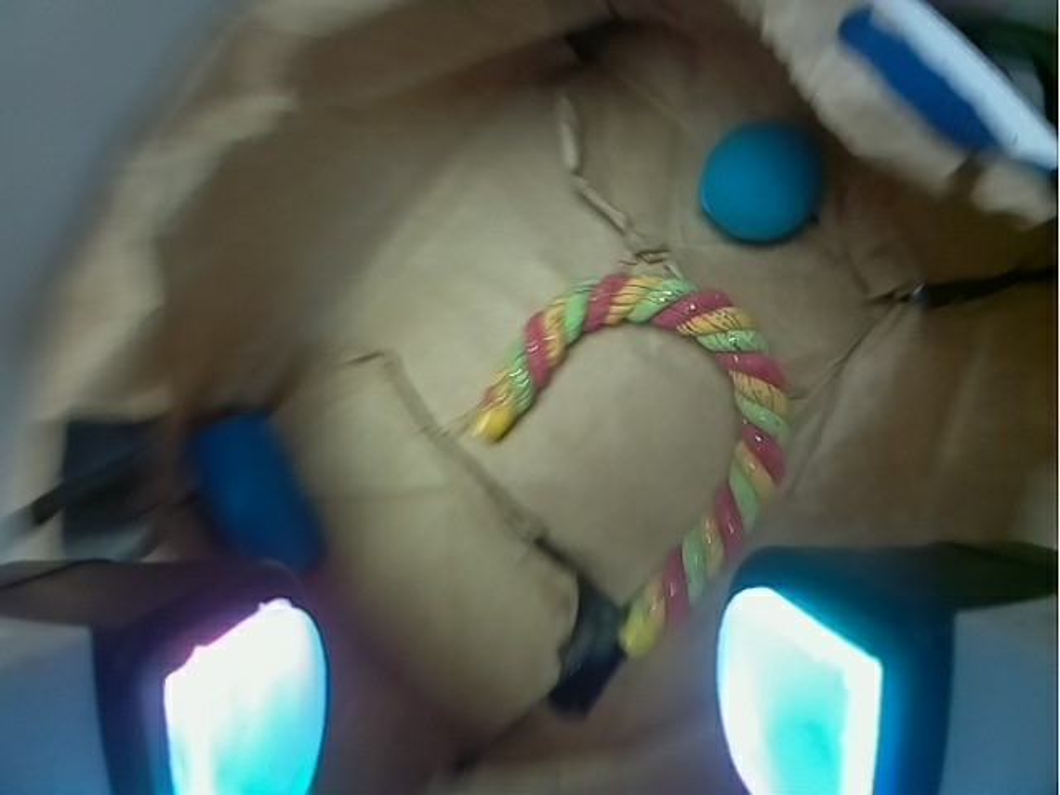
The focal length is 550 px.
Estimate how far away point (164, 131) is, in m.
0.139
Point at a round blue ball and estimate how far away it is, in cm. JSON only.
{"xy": [759, 186], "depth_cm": 17.5}
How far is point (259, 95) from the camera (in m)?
0.149
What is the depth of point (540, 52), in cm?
19.8
